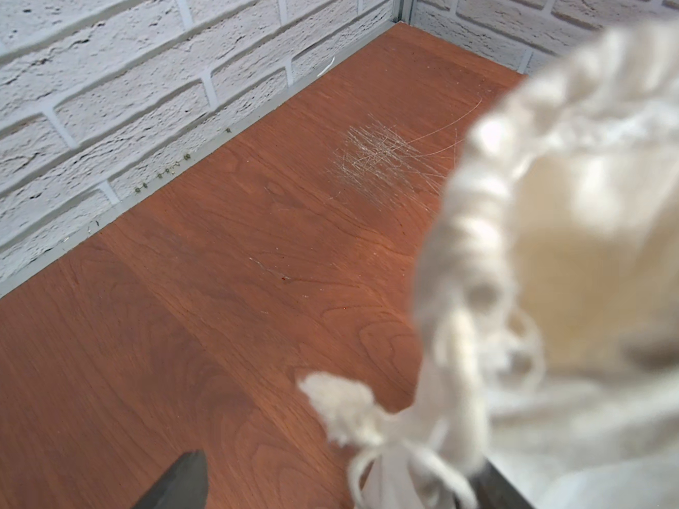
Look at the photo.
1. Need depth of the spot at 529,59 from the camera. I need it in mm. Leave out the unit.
579
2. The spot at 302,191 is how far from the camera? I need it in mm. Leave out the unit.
428
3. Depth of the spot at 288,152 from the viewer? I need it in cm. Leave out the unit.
46.4
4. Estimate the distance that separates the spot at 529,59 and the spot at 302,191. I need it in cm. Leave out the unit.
44.5
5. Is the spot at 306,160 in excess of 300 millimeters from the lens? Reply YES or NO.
YES
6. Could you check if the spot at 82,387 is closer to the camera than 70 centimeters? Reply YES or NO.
YES
